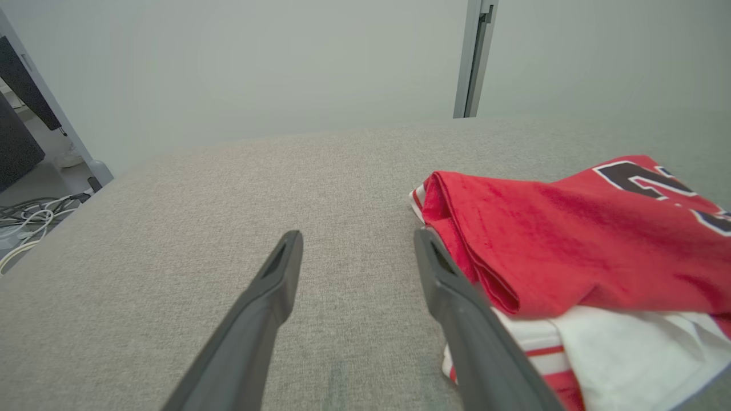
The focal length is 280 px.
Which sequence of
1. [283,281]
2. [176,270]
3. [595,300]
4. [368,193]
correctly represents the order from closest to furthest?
[283,281], [595,300], [176,270], [368,193]

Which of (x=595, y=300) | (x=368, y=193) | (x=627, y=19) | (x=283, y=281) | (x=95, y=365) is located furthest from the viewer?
(x=627, y=19)

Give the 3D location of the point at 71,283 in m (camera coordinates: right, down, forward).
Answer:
(-0.237, 0.052, 0.211)

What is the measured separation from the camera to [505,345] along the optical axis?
0.200 feet

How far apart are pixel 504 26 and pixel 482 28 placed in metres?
0.046

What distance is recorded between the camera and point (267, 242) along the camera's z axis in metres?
0.224

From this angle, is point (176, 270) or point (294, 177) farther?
point (294, 177)

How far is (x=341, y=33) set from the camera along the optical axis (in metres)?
0.581

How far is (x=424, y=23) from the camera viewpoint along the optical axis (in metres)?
0.583

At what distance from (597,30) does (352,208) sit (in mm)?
778

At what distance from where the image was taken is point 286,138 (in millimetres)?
415

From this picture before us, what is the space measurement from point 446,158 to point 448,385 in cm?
23.0

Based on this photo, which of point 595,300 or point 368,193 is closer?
point 595,300

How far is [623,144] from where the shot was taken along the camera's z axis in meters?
0.313

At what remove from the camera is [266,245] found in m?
0.221

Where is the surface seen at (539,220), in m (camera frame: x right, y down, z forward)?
(0.102, 0.001, 0.164)

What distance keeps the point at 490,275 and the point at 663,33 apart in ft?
3.041

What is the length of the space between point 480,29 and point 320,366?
2.418ft

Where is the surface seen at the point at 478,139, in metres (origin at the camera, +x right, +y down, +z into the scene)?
(0.139, -0.099, 0.347)

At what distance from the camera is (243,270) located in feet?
0.669

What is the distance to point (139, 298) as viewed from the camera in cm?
19.2

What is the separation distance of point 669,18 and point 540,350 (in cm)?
94.3

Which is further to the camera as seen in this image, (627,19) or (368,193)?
(627,19)
